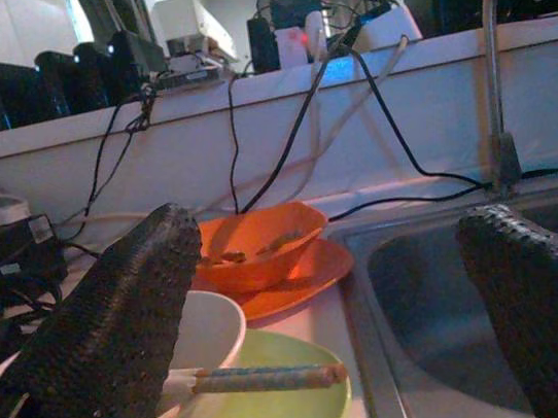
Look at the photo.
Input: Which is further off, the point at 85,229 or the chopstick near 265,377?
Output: The point at 85,229
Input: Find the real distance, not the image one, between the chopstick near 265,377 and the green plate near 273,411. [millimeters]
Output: About 116mm
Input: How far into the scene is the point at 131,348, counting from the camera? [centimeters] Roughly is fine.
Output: About 7cm
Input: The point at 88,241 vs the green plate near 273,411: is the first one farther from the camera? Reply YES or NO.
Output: YES
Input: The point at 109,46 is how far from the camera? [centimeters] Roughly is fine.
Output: About 63cm
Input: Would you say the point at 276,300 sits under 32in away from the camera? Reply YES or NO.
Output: YES
